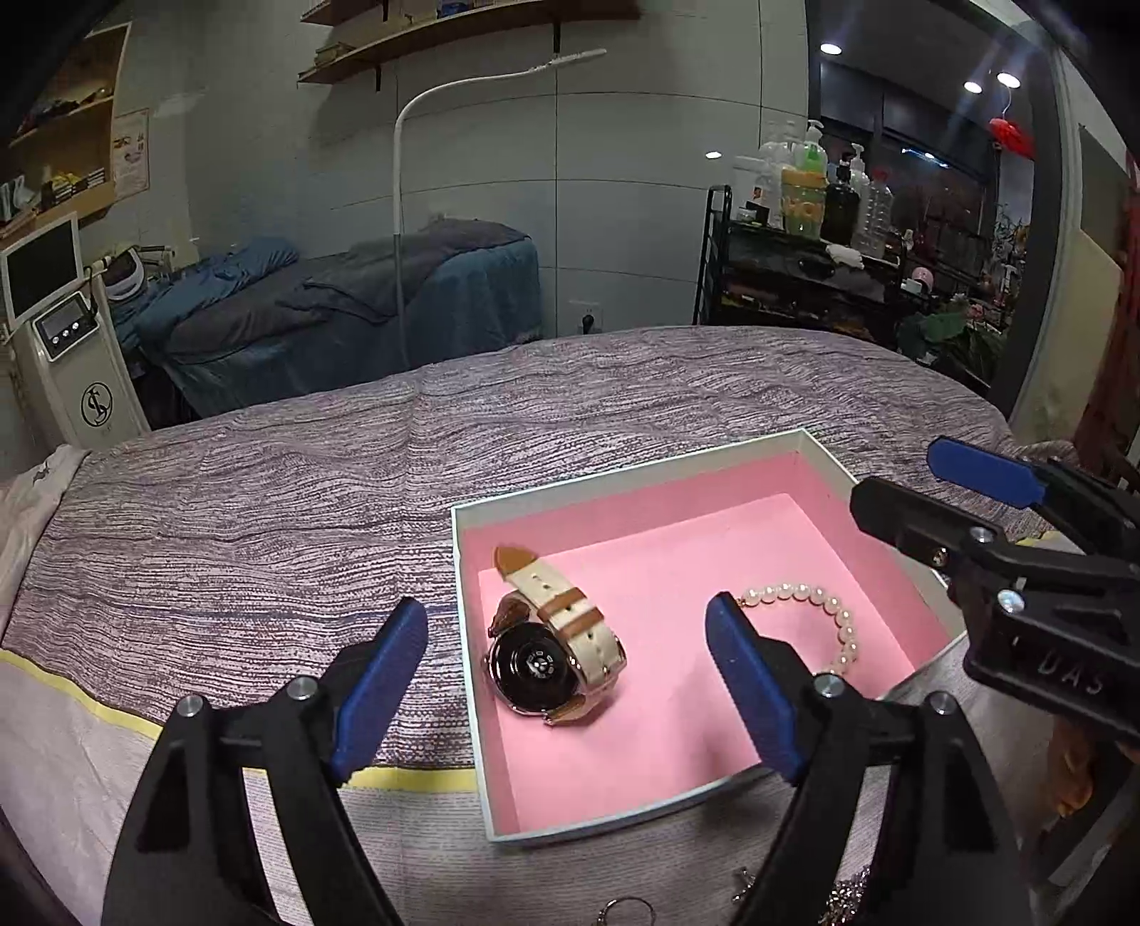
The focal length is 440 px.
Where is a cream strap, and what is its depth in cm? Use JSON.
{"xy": [563, 605], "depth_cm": 14.5}
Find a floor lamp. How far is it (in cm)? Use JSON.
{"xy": [397, 142], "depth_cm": 57.2}
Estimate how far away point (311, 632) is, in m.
0.20
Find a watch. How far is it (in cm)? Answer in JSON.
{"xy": [556, 679], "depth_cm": 17.3}
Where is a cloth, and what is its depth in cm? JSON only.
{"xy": [211, 558], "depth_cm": 23.8}
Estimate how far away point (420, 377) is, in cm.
43.5
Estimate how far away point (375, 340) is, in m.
0.81
